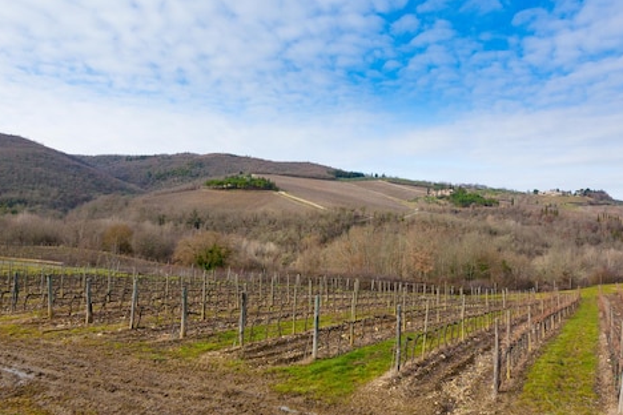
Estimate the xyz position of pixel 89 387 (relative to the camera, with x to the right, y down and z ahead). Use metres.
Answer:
(-5.51, 4.50, 11.42)

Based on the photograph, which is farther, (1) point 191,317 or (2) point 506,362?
(1) point 191,317

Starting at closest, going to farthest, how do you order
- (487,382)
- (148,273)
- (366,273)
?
(487,382) → (148,273) → (366,273)

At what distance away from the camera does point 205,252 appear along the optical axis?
184 feet

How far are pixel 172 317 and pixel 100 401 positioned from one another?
11917mm

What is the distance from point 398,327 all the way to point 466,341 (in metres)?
7.00

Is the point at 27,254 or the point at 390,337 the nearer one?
the point at 390,337

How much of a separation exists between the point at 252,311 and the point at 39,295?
13.3 meters

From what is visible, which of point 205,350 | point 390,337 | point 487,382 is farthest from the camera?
point 390,337

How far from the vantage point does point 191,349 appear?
52.7 feet

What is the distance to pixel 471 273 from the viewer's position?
60693 millimetres

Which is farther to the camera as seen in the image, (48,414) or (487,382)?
(487,382)

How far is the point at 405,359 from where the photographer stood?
13.8 meters

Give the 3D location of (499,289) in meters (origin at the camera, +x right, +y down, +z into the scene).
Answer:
(23.74, 10.37, 56.23)

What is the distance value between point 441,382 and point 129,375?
8730 mm

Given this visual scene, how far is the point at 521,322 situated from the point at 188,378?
67.3 ft

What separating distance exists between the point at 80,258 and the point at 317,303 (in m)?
52.1

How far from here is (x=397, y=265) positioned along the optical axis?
60.3 m

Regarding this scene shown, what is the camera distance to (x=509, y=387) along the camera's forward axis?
12.6 metres

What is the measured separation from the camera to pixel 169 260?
2572 inches

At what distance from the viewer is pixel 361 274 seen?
55.5 m

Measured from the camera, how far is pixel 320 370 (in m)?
13.7

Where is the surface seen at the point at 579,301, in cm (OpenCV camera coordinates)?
(2696, 948, 4469)
